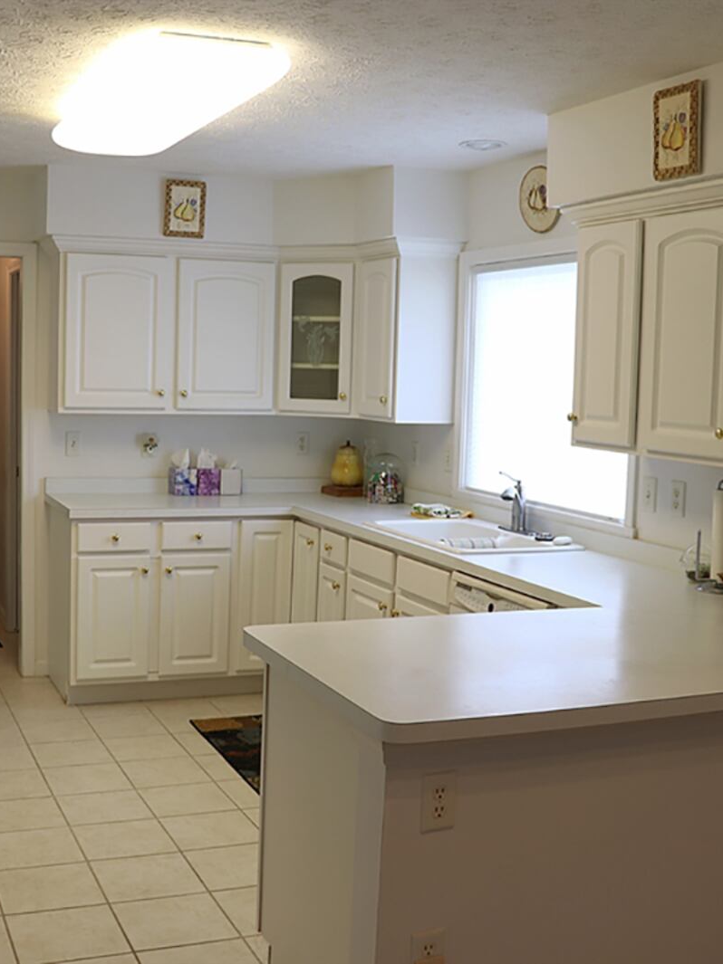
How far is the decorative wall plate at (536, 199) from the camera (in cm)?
473.8
